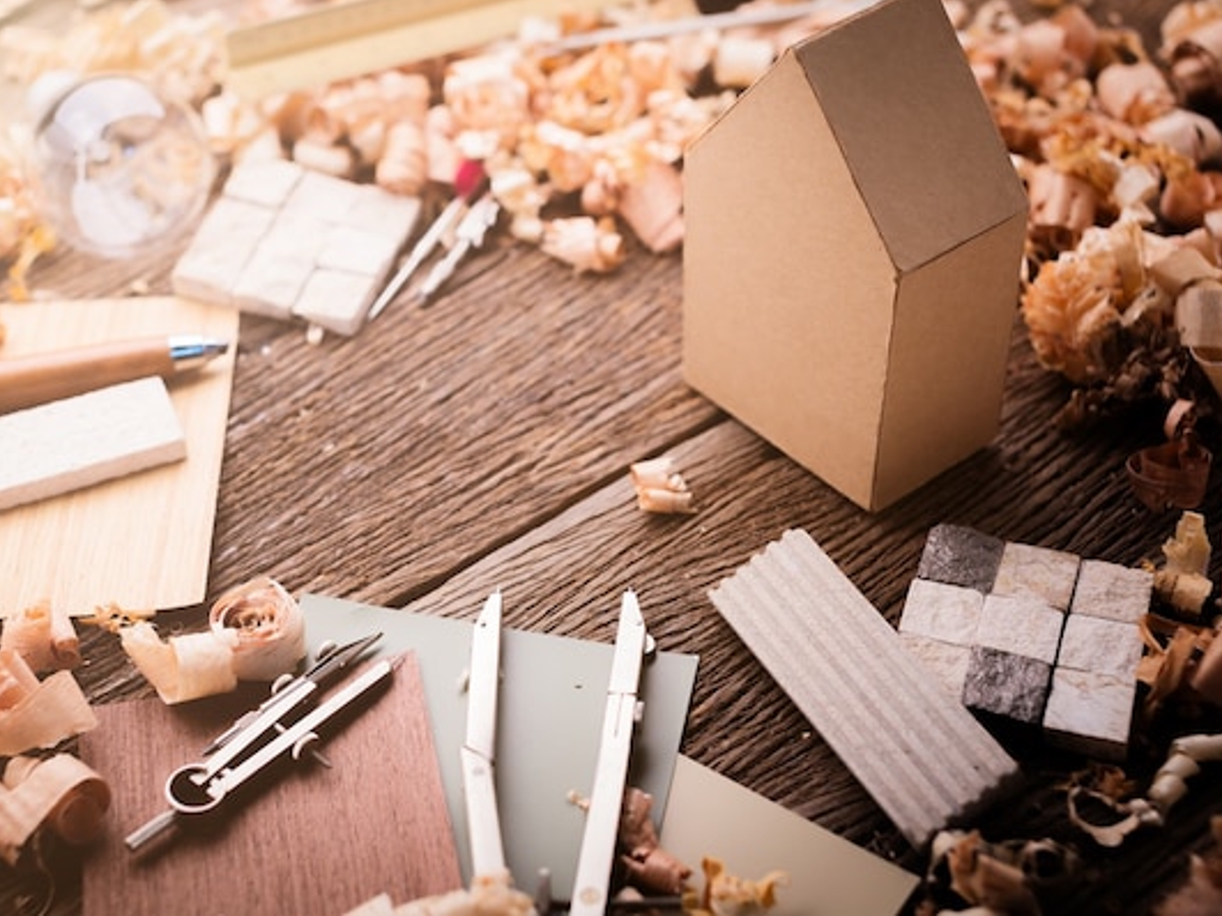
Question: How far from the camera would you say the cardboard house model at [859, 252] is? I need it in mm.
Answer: 582mm

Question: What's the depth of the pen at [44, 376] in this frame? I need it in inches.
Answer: 26.3in

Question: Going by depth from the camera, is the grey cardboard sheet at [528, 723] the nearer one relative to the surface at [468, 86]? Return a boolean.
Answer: true

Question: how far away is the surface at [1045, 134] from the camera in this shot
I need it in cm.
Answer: 72.5cm

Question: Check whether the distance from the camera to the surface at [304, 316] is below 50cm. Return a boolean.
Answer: false

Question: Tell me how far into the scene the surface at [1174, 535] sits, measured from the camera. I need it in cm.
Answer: 61.6cm

